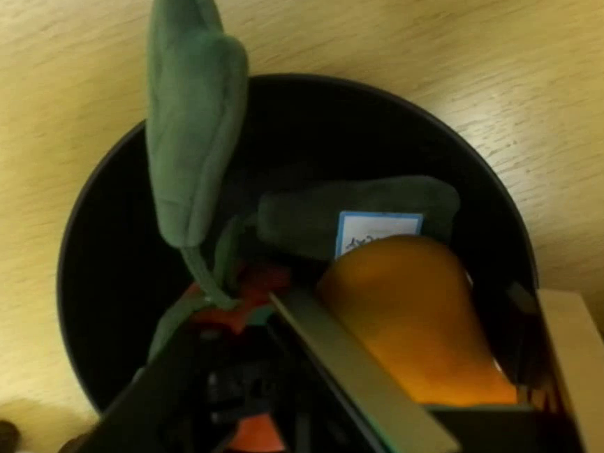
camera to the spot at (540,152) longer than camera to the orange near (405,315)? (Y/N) Y.
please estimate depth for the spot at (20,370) Approximately 10.9 in.
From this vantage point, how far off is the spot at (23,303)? Approximately 10.4 in.
